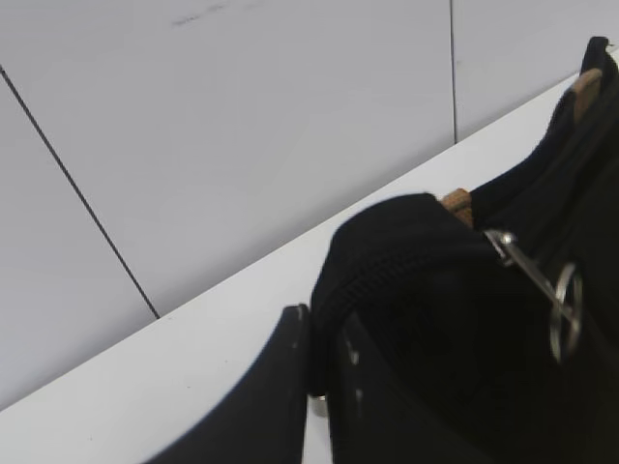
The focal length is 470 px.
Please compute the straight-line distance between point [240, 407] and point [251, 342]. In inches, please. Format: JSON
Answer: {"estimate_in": 13.1}
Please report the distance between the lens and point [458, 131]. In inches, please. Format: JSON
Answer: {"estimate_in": 23.3}
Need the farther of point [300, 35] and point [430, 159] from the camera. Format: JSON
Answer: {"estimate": "point [430, 159]"}
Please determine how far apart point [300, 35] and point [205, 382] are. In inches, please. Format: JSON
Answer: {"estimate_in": 11.8}
